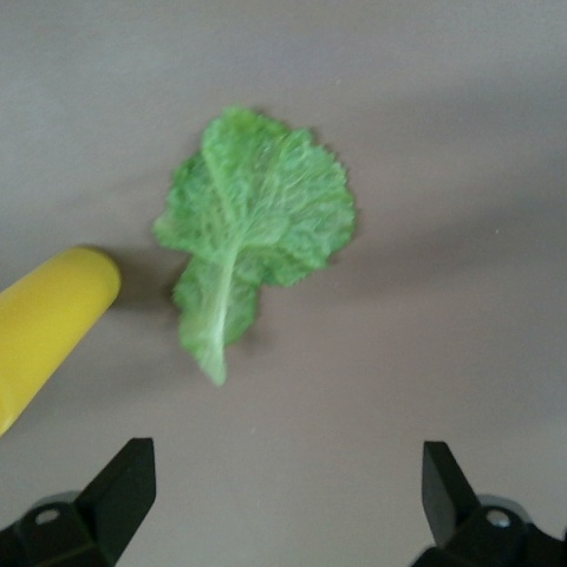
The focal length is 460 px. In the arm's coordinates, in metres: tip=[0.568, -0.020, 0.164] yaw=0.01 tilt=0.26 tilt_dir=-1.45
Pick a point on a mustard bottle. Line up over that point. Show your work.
Mustard bottle: pixel (19, 341)
Going straight down, the gripper lands at: (297, 281)
Error right in the picture: about -0.128 m
Error up in the picture: about 0.015 m, ignoring height (the point only appears below the landing spot because of the viewpoint)
Picture right, in the arm's axes = (cos(yaw), sin(yaw)) = (cos(0.01), sin(0.01)) = (1.000, 0.010)
Picture up, in the arm's axes = (-sin(yaw), cos(yaw)) = (-0.010, 1.000)
Move = error right * picture right + error up * picture up = -0.128 * (1.000, 0.010) + 0.015 * (-0.010, 1.000) = (-0.128, 0.014) m
Goal = tip + move = (0.568, -0.020) + (-0.128, 0.014) = (0.440, -0.006) m
Distance to move = sqrt((-0.128)^2 + 0.014^2) = 0.129 m
Already lined up (within 0.02 m)? 0.129 >= 0.02, so no
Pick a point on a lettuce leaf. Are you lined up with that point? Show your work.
Lettuce leaf: pixel (252, 232)
Going straight down, the gripper lands at: (297, 281)
Error right in the picture: about -0.028 m
Error up in the picture: about 0.042 m
Picture right, in the arm's axes = (cos(yaw), sin(yaw)) = (cos(0.01), sin(0.01)) = (1.000, 0.010)
Picture up, in the arm's axes = (-sin(yaw), cos(yaw)) = (-0.010, 1.000)
Move = error right * picture right + error up * picture up = -0.028 * (1.000, 0.010) + 0.042 * (-0.010, 1.000) = (-0.028, 0.042) m
Goal = tip + move = (0.568, -0.020) + (-0.028, 0.042) = (0.540, 0.022) m
Distance to move = sqrt((-0.028)^2 + 0.042^2) = 0.050 m
Lined up (within 0.02 m)? 0.050 >= 0.02, so no
